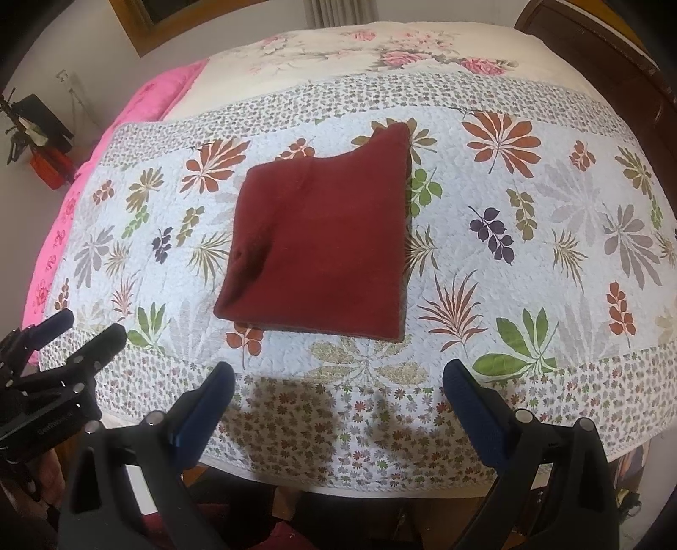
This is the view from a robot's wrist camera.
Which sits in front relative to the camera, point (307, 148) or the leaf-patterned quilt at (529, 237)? The leaf-patterned quilt at (529, 237)
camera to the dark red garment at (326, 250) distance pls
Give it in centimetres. 29.8 cm
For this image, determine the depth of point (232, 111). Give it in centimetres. 48.3 cm
